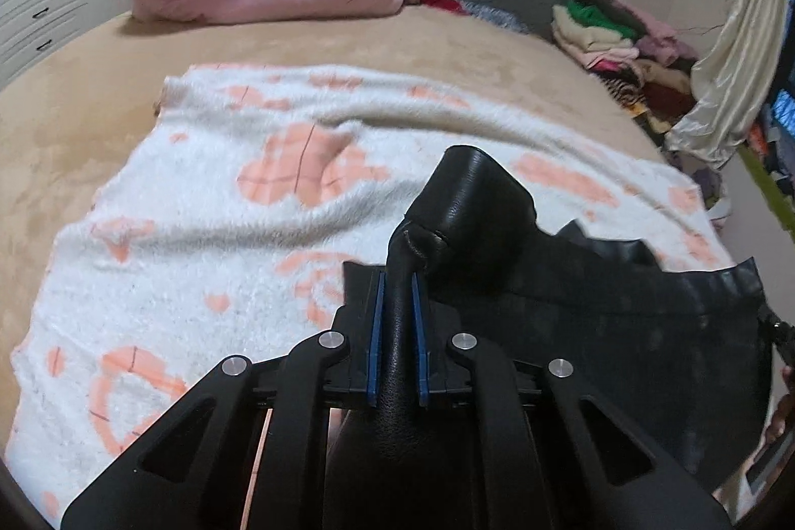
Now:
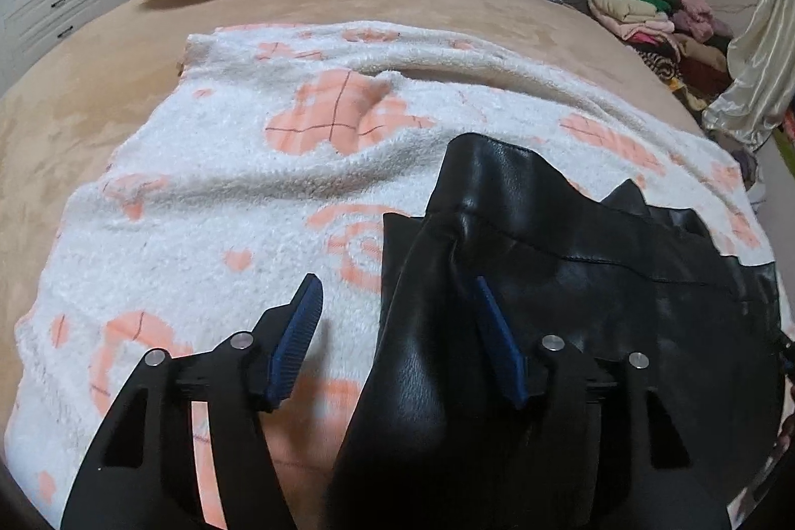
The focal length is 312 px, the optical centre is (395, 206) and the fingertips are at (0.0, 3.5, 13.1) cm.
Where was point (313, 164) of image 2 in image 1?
[281, 217]
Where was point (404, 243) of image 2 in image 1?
[362, 286]
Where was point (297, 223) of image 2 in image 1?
[268, 269]
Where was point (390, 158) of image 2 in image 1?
[349, 210]
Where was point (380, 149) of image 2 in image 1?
[340, 203]
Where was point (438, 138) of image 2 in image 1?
[393, 189]
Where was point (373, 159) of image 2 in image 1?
[334, 212]
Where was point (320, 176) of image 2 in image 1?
[287, 228]
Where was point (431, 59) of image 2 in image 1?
[390, 109]
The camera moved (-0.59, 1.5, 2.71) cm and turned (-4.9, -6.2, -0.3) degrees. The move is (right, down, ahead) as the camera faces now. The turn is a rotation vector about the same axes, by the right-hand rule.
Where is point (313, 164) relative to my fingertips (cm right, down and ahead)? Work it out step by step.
Same point in image 1: (281, 217)
Lens distortion: small
Without the rotation = (281, 217) rotated by (4.9, 6.2, 0.3) degrees = (318, 190)
Shift in y = 190 − 164 = 26 px
Pixels from centre = 190 − 206 = -16 px
Depth = (focal length × move down − pixels from centre × move ahead) ÷ shift = (312 × 1.5 − (-16) × 2.71) ÷ 26 = (468 − (-43.36)) ÷ 26 = 511.36 ÷ 26 = 19.7 cm
Right of the camera = (x − centre x) × depth ÷ focal length = (313 − 395) × 19.7 ÷ 312 = -5.2 cm
Down from the camera = (y − centre y) × depth ÷ focal length = (164 − 206) × 19.7 ÷ 312 = -2.7 cm
From the fingertips = (right, down, depth) − fingertips = (-5.2, -2.7, 19.7) − (0.0, 3.5, 13.1) = (-5.2, -6.2, 6.6) cm
Between the fingers? no
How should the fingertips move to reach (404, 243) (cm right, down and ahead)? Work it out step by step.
Same point in image 1: (362, 286)
Lens distortion: too large to triangulate
Estimated depth ≈ 16.4 cm
Right of the camera = (x − centre x) × depth ÷ focal length = (404 − 395) × 16.4 ÷ 312 = 0.5 cm
Down from the camera = (y − centre y) × depth ÷ focal length = (243 − 206) × 16.4 ÷ 312 = 1.9 cm
From the fingertips = (right, down, depth) − fingertips = (0.5, 1.9, 16.4) − (0.0, 3.5, 13.1) = (0.5, -1.6, 3.3) cm
Between the fingers? no
